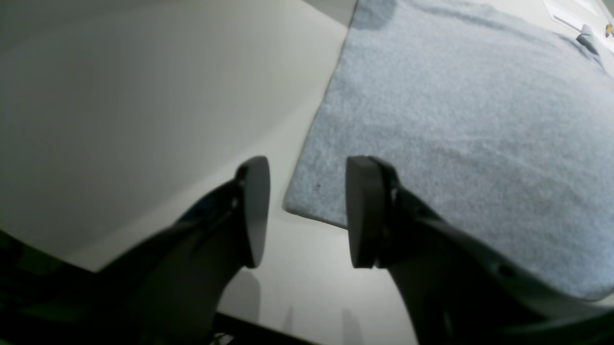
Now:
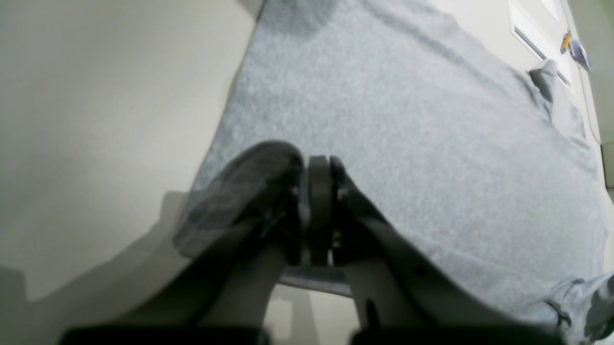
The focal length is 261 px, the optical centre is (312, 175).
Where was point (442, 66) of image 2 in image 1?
[486, 32]
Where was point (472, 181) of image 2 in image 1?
[534, 96]
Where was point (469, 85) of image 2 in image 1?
[516, 41]
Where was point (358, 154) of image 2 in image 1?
[426, 75]
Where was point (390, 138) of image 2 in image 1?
[449, 69]
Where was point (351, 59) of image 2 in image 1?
[411, 31]
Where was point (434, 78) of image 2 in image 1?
[481, 38]
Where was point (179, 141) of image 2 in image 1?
[319, 65]
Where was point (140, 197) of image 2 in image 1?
[303, 85]
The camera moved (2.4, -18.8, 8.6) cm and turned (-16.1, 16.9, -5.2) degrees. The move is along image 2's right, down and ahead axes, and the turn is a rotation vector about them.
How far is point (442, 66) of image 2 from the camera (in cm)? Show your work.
Same point in image 1: (486, 32)
Lens distortion: small
Without the rotation = (486, 32) rotated by (16.1, -16.9, 5.2) degrees = (428, -33)
Disparity in y = -33 - 66 = -99 px
Pixels from centre = -33 - 175 = -208 px
Depth = (focal length · move down - pixels from centre · move ahead) / disparity = (261 · (-18.8) - (-208) · 8.6) / (-99) = (-4906.8 - (-1788.8)) / (-99) = -3118 / (-99) = 31.5 cm
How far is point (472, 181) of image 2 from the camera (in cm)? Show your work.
Same point in image 1: (534, 96)
Lens distortion: small
Without the rotation = (534, 96) rotated by (16.1, -16.9, 5.2) degrees = (449, 47)
Disparity in y = 47 - 181 = -134 px
Pixels from centre = 47 - 175 = -128 px
Depth = (focal length · move down - pixels from centre · move ahead) / disparity = (261 · (-18.8) - (-128) · 8.6) / (-134) = (-4906.8 - (-1100.8)) / (-134) = -3806 / (-134) = 28.4 cm
